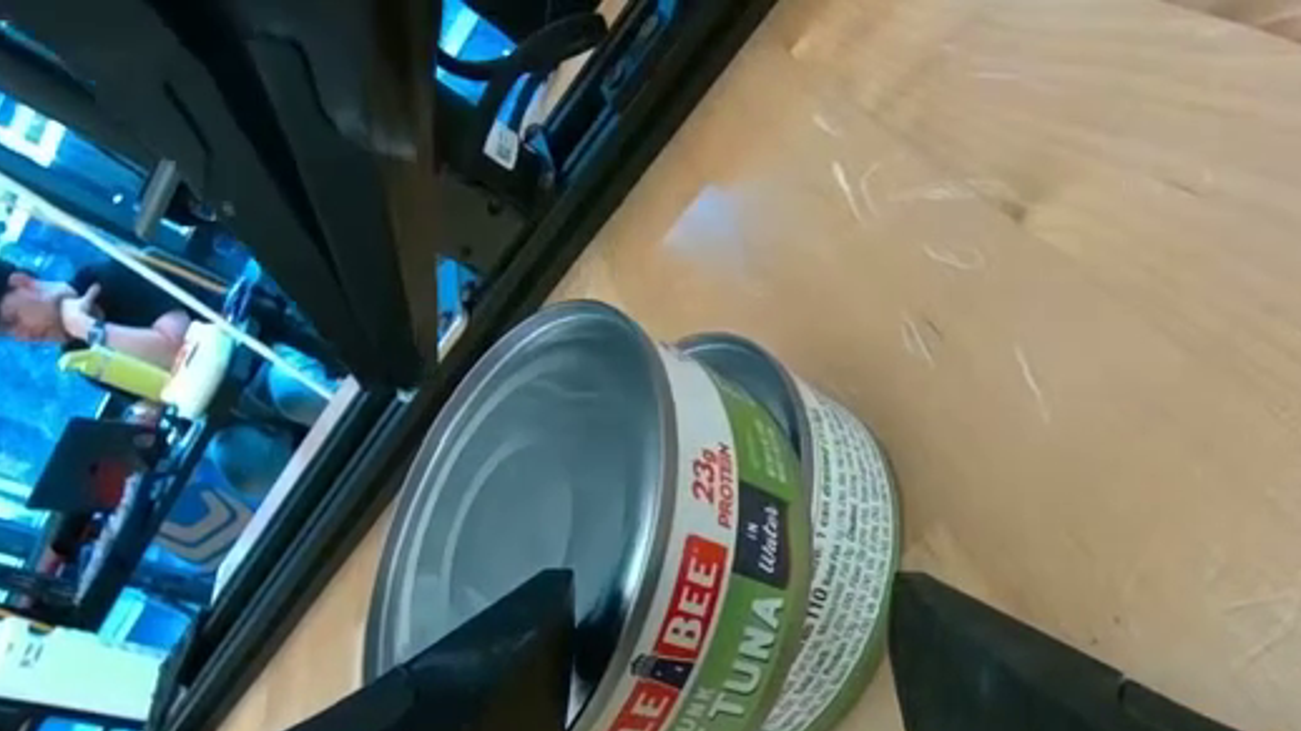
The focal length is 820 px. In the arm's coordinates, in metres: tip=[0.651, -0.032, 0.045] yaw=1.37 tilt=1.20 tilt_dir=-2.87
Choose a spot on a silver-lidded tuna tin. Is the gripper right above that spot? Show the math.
Silver-lidded tuna tin: pixel (636, 566)
Spot straight below the gripper: (740, 602)
Error right in the image ≈ -0.001 m
Error up in the image ≈ 0.000 m
Image right, in the arm's axes = (cos(yaw), sin(yaw)) = (cos(1.37), sin(1.37)) = (0.199, 0.980)
Image up, in the arm's axes = (-sin(yaw), cos(yaw)) = (-0.980, 0.199)
Move = error right × image right + error up × image up = -0.001 × (0.199, 0.980) + 0.000 × (-0.980, 0.199) = (0.000, -0.001) m
New position = tip + move = (0.651, -0.032) + (0.000, -0.001) = (0.651, -0.033) m
Length of the move = √(0.000² + (-0.001)²) = 0.001 m
Lined up (within 0.02 m)? 0.001 < 0.02, so yes
